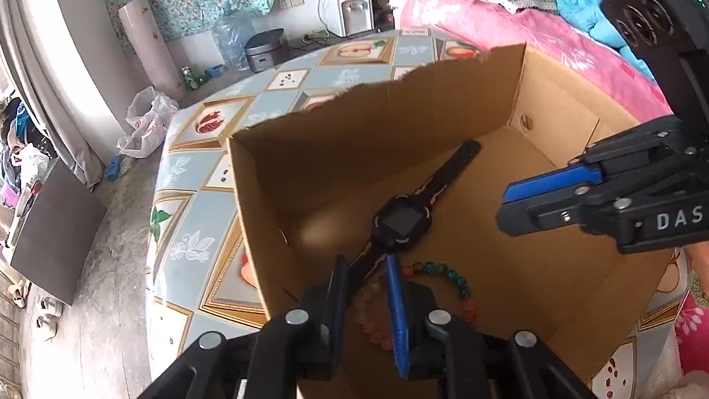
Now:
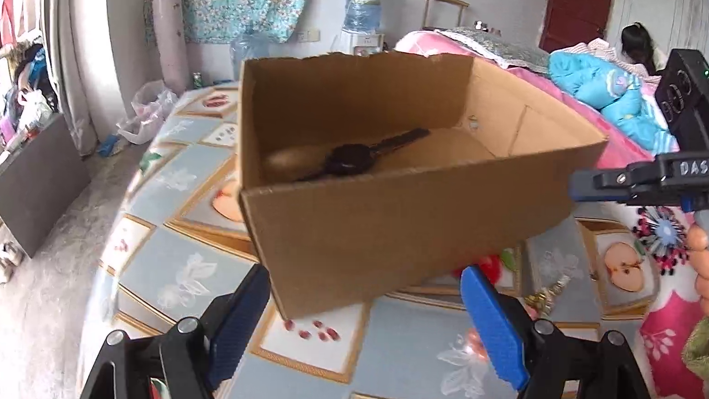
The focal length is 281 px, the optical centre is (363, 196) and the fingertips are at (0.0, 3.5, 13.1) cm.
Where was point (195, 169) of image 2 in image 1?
[209, 228]
